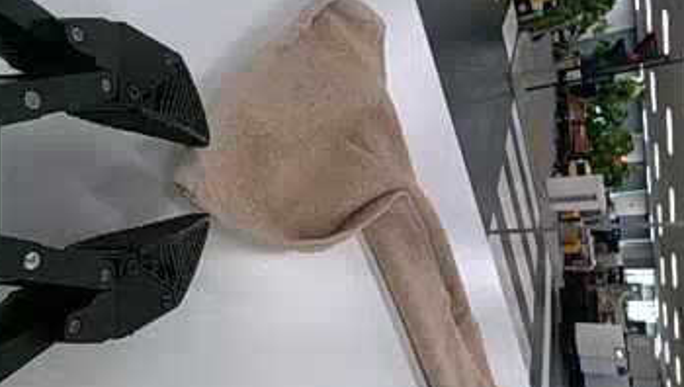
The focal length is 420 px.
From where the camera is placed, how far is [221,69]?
266 mm

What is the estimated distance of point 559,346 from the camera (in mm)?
7548

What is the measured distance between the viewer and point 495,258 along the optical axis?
166.93 inches

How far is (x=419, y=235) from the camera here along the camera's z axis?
389 millimetres

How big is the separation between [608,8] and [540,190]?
3.769 meters

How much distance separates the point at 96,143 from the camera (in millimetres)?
201

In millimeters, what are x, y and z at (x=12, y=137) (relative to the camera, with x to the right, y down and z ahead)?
(-134, -23, 174)

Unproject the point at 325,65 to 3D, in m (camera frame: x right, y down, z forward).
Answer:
(-0.012, -0.095, 0.312)

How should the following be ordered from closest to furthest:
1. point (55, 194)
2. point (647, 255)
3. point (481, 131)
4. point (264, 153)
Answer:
point (55, 194) < point (264, 153) < point (481, 131) < point (647, 255)

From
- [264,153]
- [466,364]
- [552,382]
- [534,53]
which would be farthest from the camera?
[534,53]

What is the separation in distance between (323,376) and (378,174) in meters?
0.157

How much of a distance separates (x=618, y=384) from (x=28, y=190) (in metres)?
9.098

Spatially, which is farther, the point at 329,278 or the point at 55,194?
the point at 329,278

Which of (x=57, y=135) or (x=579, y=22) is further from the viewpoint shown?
(x=579, y=22)

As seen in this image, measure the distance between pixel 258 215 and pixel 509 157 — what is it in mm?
5635

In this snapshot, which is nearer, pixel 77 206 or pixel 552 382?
pixel 77 206

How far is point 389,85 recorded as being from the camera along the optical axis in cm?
45.7

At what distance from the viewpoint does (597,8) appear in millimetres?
7552

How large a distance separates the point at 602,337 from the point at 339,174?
8644 millimetres

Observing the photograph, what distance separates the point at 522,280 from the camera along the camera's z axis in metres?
5.314

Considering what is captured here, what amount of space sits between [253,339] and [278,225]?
72 millimetres

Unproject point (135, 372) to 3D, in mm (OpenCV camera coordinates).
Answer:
(-98, 85, 205)

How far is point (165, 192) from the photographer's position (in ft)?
0.749
